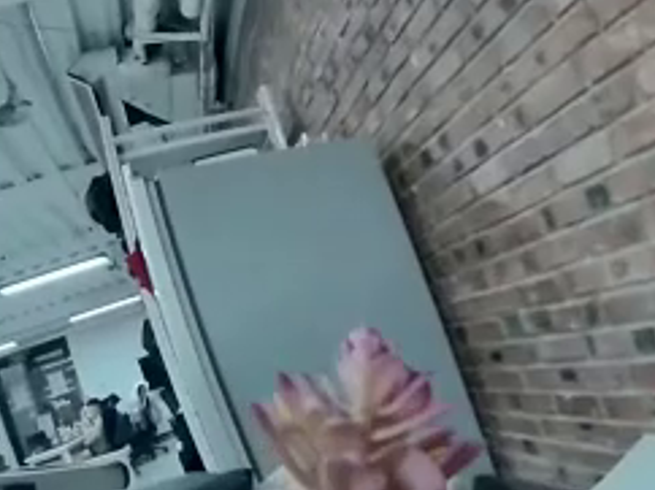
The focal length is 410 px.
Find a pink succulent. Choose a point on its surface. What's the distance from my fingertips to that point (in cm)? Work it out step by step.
Where the fingertips would meet: pixel (340, 463), depth ≈ 10.7 cm
Pink succulent: pixel (369, 445), depth ≈ 8.3 cm
Forward = object depth - fingertip depth = 8.3 - 10.7 = -2.4 cm
Right of the fingertips ≈ 0.8 cm
Down from the fingertips ≈ -1.6 cm
Straight-line distance = √(forward² + right² + down²) = √((-2.4)² + 0.8² + (-1.6)²) = 3.0 cm
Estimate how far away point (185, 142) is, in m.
1.339
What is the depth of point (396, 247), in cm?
91.8
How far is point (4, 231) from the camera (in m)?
2.919
